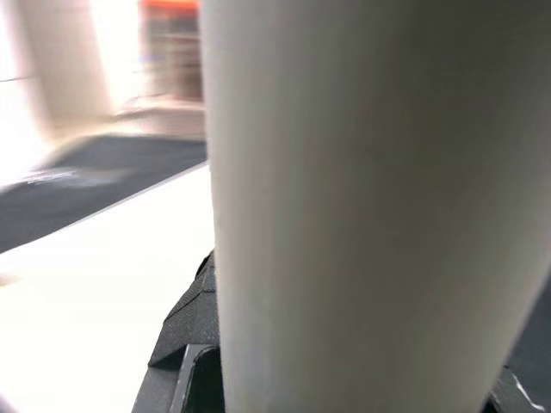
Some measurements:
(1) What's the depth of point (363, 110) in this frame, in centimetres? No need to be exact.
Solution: 5 centimetres
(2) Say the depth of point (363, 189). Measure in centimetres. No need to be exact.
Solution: 5 centimetres
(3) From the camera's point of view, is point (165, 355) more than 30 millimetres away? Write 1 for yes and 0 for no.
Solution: 1
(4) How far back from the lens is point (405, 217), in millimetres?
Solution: 52 millimetres
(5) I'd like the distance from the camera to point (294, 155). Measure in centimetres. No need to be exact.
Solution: 6 centimetres
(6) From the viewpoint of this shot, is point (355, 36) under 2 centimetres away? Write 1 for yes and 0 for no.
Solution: 0
